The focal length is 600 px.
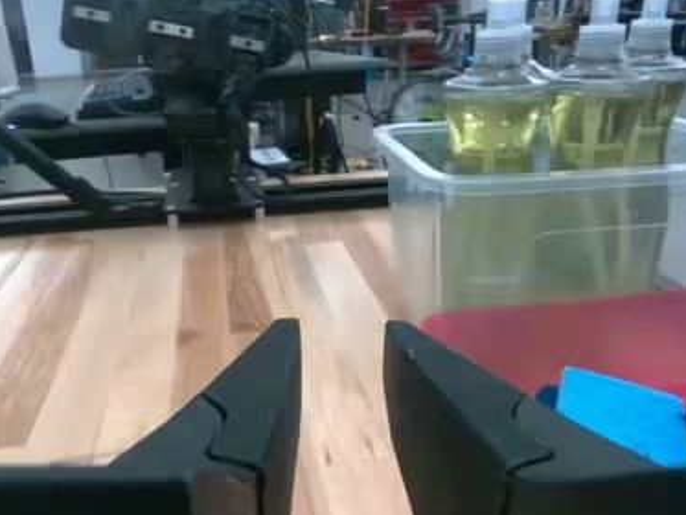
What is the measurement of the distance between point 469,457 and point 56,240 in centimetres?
57.2

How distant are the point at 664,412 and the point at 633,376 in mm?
87

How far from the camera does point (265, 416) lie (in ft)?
0.228

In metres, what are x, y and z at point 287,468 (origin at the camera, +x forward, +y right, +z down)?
(0.082, -0.008, 0.029)

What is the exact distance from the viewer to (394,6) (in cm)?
378.9

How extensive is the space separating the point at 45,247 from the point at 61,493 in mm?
577

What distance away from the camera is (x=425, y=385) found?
0.275 ft

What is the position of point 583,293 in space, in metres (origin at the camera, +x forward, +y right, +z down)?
(0.436, 0.168, 0.025)

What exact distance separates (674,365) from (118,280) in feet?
1.325

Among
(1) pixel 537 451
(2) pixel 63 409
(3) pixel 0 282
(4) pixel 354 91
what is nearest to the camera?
(1) pixel 537 451

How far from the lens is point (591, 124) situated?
0.406 metres

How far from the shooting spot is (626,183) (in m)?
0.395

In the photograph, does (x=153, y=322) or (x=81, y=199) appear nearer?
(x=153, y=322)

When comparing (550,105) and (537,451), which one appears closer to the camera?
(537,451)

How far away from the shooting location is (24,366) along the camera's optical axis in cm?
37.3

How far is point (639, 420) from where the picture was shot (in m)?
0.288

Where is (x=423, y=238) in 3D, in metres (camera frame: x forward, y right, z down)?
(0.414, 0.054, -0.014)

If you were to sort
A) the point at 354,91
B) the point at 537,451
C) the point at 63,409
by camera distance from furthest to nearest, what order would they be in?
the point at 354,91 > the point at 63,409 > the point at 537,451

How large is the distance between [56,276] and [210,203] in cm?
17.1

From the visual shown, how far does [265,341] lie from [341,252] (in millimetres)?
437

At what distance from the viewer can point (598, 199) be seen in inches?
15.59

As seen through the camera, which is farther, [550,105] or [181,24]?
[181,24]

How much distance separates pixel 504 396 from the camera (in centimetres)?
7.7
